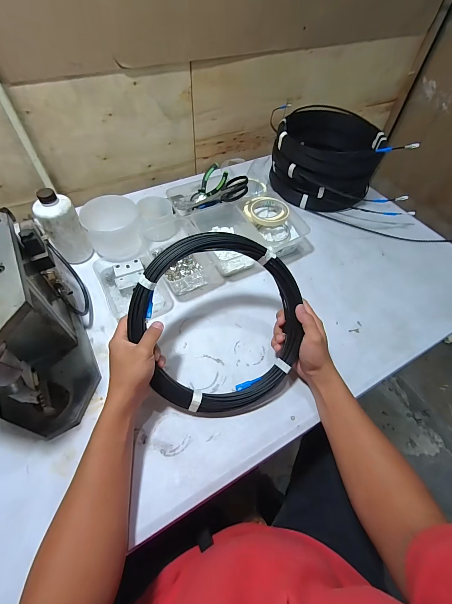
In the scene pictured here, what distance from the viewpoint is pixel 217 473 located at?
15.90 inches

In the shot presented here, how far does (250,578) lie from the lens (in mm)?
272

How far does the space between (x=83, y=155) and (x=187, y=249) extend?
1.894 ft

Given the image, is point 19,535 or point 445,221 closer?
point 19,535

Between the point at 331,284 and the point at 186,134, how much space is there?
66.4cm

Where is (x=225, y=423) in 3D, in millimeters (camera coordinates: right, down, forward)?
(-1, 197, 449)

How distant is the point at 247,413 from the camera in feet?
1.500

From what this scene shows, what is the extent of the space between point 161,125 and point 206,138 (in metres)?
0.158

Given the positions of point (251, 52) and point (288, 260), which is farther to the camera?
point (251, 52)

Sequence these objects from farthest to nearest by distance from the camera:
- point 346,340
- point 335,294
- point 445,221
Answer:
point 445,221, point 335,294, point 346,340

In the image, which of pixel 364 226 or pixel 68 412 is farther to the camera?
pixel 364 226

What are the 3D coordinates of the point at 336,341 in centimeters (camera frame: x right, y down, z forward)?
(22.1, 7.8, 55.0)

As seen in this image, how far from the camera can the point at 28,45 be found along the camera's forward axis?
1.893 ft

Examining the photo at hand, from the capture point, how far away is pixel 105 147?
2.597 feet

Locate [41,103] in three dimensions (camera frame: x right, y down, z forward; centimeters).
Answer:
(-43.4, -46.7, 64.8)

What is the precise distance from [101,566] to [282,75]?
122.5cm

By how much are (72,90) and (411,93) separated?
1.269 meters

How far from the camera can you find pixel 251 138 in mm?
1002

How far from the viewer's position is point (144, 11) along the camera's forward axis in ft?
2.050

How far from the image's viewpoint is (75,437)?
438mm

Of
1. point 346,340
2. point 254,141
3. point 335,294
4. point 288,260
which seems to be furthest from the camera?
point 254,141

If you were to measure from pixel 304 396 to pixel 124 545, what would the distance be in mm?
322

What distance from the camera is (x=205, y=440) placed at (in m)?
0.433
